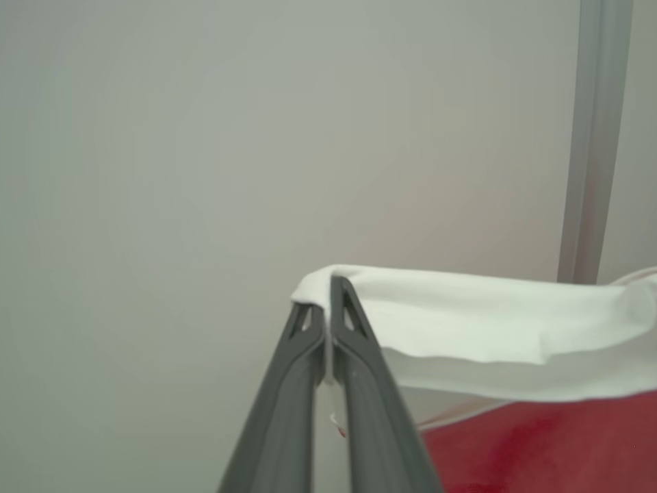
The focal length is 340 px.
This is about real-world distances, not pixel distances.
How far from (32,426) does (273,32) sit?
471 mm

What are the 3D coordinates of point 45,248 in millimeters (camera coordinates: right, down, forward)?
(-253, 1, 298)

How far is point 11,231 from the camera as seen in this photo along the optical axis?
28.8cm

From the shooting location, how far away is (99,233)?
31.4 centimetres

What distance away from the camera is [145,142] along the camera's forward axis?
0.32 metres

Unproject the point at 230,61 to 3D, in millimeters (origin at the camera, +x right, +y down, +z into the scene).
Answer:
(-91, -173, 319)

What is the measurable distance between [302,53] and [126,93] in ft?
0.55

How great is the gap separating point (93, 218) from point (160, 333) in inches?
5.06

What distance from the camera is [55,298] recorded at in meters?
0.31

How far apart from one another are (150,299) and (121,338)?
0.05 meters

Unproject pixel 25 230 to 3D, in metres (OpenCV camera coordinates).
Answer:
(-0.265, -0.014, 0.291)

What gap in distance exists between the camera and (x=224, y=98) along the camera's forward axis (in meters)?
0.33

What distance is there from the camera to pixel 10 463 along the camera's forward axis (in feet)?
1.11

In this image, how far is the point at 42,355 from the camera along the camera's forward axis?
12.62 inches

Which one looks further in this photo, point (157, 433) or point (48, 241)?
point (157, 433)

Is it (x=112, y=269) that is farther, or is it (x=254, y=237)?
(x=254, y=237)

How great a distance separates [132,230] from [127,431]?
22.7 cm

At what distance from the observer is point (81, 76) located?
0.964 ft

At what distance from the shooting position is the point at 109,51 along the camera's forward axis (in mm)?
294

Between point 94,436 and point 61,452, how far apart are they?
4.1 centimetres
